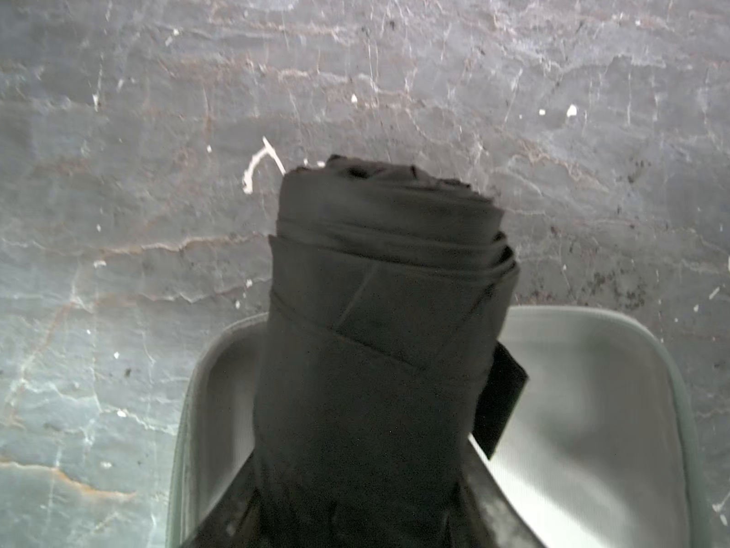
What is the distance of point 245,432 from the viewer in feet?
0.43

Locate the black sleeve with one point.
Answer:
(380,366)

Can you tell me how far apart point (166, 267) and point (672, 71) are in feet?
0.90

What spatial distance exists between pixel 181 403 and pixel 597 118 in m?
0.24

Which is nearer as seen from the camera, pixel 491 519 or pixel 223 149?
pixel 491 519

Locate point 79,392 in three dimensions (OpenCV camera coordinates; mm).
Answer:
(-117, 45, 125)

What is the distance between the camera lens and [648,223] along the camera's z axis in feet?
0.52

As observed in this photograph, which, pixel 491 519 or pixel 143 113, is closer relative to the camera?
pixel 491 519

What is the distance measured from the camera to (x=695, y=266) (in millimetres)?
159

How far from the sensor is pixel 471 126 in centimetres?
15.0

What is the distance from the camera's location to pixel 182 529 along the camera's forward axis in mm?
122

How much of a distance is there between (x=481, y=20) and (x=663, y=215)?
0.436 ft

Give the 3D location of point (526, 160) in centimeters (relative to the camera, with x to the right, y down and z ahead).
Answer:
(8.1, -5.3, 15.2)

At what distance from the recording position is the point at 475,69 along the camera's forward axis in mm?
152

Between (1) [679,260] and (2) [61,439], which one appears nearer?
(2) [61,439]

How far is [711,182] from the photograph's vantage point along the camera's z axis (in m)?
0.16

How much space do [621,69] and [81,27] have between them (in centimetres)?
26.7

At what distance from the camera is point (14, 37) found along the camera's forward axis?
129 mm
